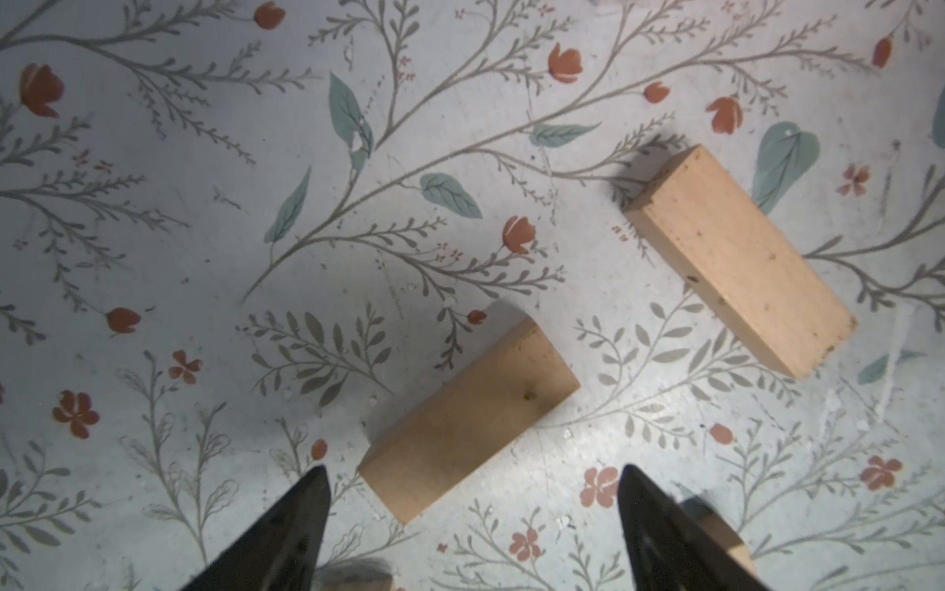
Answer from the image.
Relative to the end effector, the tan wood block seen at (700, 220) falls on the right.
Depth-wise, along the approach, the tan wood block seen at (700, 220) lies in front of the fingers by 3.8 centimetres.
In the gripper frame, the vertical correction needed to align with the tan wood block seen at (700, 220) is 6.2 centimetres up.
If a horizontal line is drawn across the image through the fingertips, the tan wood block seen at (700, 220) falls above it.
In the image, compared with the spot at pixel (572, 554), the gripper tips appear higher.
